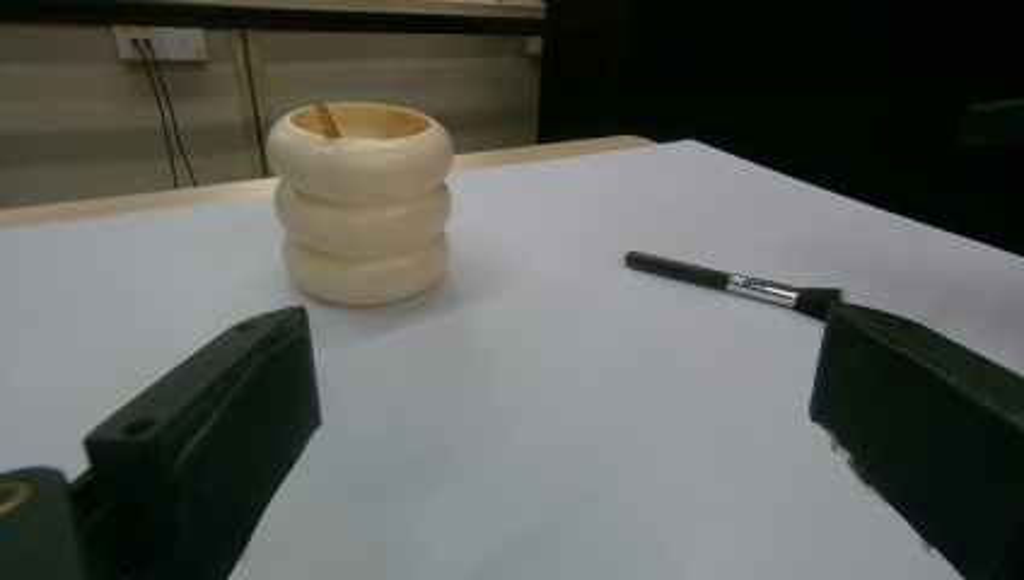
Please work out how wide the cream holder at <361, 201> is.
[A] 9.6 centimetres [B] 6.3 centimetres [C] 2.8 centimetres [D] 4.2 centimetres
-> [A]
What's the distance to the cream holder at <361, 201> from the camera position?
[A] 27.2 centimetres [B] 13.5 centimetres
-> [A]
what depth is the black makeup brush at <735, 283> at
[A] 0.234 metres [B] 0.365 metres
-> [B]
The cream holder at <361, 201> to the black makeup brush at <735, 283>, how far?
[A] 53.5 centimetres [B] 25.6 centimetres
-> [B]
